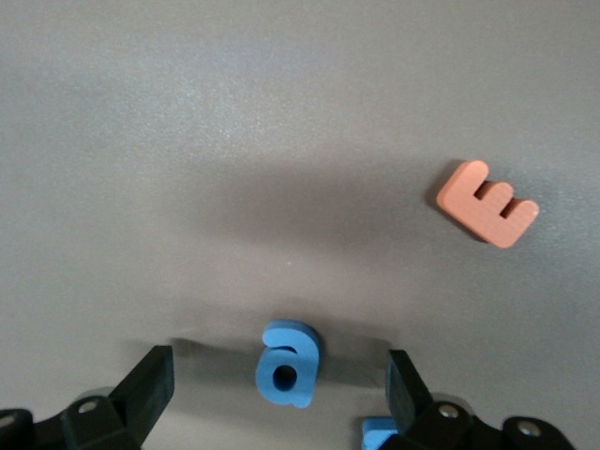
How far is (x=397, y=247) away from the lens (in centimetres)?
14.1

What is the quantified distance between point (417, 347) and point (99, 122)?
153 mm

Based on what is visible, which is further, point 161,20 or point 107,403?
point 161,20

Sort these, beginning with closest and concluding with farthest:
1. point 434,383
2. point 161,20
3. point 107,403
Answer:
point 107,403 → point 161,20 → point 434,383

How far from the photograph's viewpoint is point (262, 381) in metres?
0.145

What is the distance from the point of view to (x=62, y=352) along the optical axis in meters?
0.153

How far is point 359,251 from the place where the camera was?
5.58 inches

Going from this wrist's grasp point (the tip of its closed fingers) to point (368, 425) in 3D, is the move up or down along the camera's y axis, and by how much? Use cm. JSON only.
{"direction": "down", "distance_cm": 1.9}

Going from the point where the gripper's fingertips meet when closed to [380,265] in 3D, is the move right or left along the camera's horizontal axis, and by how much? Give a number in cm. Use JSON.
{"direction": "right", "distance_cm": 4.1}

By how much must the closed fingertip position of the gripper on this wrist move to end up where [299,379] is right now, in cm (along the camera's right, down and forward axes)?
(0.9, -0.2, -2.0)

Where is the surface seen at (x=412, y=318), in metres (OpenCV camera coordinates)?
(0.044, 0.036, 0.146)

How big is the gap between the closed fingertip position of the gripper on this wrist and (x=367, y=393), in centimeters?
4.0

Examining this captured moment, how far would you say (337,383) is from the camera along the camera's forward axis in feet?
0.498

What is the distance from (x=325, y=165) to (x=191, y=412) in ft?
0.392

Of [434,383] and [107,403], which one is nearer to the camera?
[107,403]

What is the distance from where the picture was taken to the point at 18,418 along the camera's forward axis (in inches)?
3.95

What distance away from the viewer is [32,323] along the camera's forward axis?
0.152 metres

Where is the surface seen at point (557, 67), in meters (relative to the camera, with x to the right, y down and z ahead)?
(0.090, -0.057, 0.128)

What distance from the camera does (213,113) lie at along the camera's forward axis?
135 millimetres

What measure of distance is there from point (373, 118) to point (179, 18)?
0.258 feet

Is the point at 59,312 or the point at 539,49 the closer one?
the point at 539,49

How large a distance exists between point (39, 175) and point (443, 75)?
158 millimetres

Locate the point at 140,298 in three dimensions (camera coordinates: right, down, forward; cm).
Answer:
(-6.7, 2.9, 14.8)

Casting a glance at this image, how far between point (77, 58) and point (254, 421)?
16.1 cm

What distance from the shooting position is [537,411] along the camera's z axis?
15.0cm

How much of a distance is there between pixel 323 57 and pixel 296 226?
62 millimetres

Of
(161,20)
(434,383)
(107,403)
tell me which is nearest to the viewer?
(107,403)
